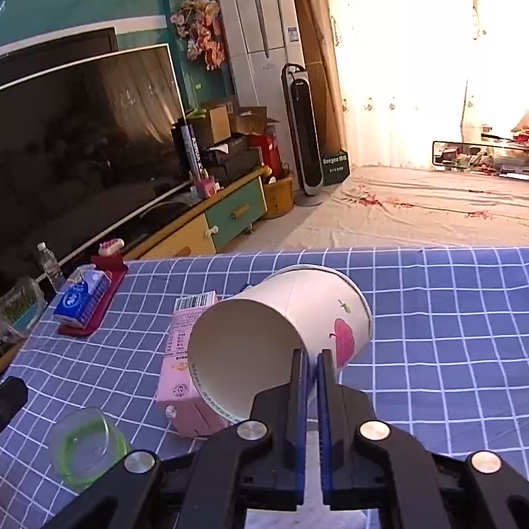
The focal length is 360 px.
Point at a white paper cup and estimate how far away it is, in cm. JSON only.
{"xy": [243, 342], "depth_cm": 12.9}
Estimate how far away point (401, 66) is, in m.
2.190
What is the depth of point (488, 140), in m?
2.111
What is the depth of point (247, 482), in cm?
6.4
